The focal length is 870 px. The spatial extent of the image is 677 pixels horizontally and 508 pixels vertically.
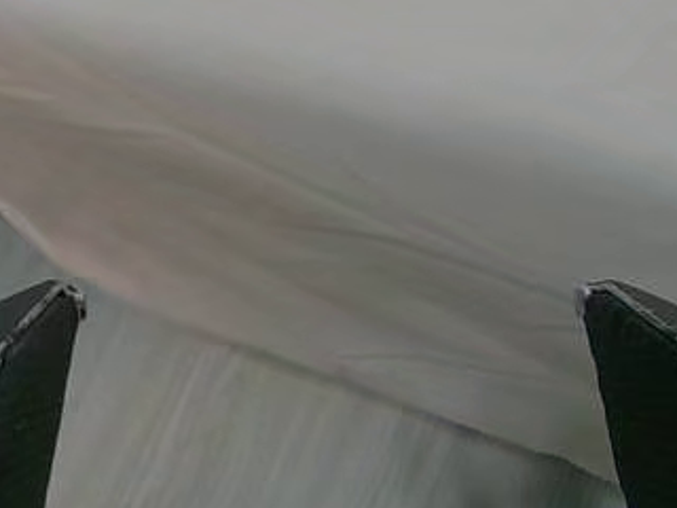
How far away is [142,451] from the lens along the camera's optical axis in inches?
28.81

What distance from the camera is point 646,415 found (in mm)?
99

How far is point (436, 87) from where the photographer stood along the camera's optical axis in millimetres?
237

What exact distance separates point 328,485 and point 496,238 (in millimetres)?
461

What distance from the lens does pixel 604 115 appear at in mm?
218

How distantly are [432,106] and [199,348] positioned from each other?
1.814ft

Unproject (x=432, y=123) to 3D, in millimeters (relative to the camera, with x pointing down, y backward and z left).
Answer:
(-36, -235, -25)

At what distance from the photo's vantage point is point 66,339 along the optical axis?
106 millimetres

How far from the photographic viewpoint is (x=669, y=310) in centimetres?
10.6

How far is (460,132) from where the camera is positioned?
232 mm

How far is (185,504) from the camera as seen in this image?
70.3cm

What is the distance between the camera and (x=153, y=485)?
716mm

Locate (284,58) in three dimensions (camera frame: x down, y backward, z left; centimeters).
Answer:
(-5.9, -25.5, 1.6)

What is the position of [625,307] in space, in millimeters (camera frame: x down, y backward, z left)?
(6, -107, -34)
